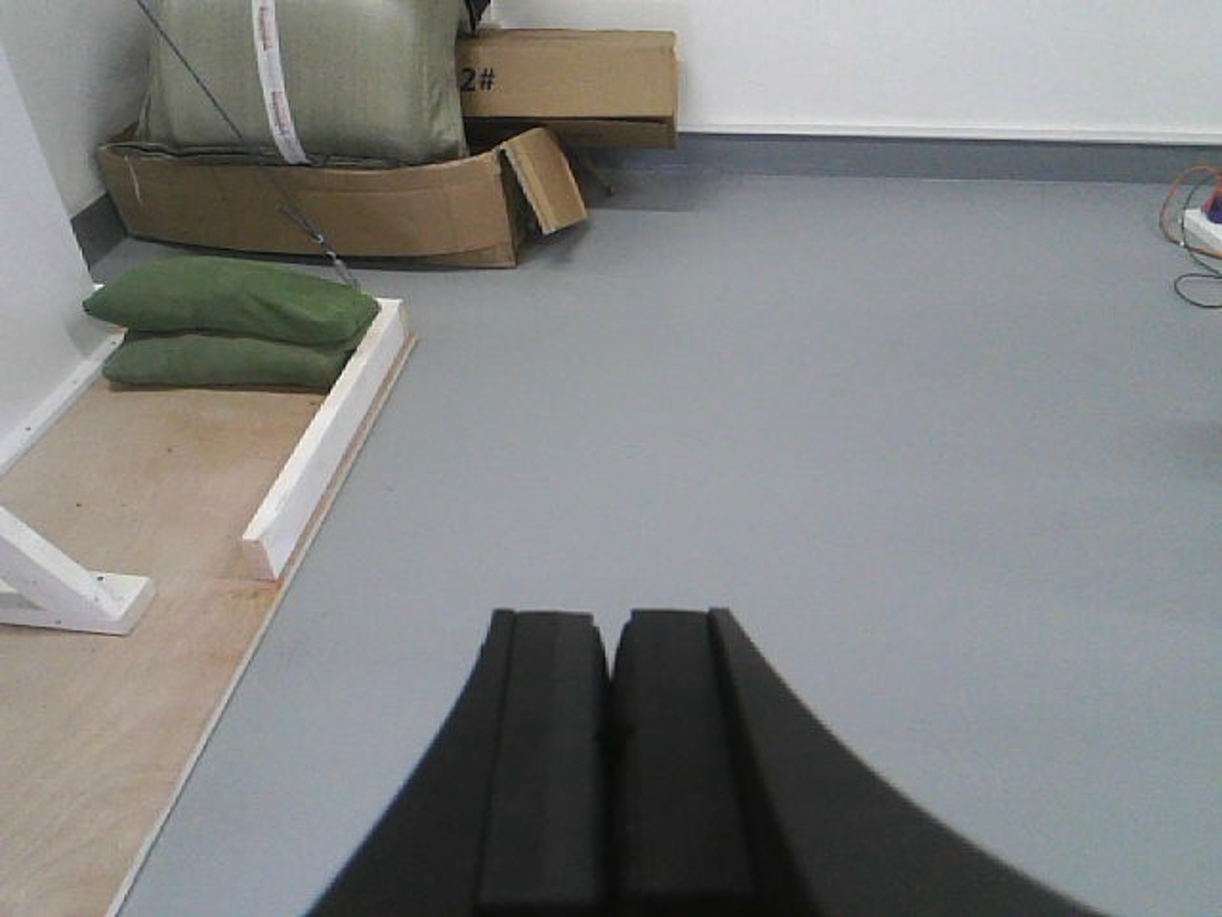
**Question:** Suppose the big green sack @ (172, 295) gets flicked horizontally so it leaves the picture as soon as possible. Does it go right or left?
**Answer:** left

**Question:** If the photo is rotated 180 degrees, on which side of the large green sack @ (371, 85) does the big green sack @ (172, 295) appear, left or right?
**Answer:** right

**Question:** If the picture were flipped upside down, would the big green sack @ (172, 295) be above the large green sack @ (371, 85)?
**Answer:** yes

